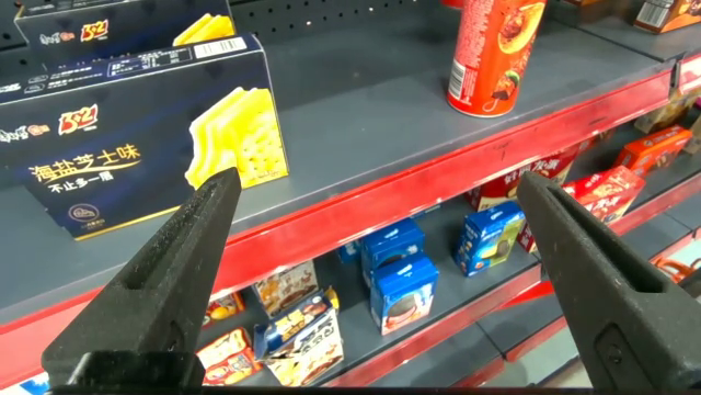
Is the strip of image to the left of the can at (500,22) narrower than the strip to its right? Answer: no
If you stood in front of the camera looking at it, would the can at (500,22) be on your left? Answer: yes
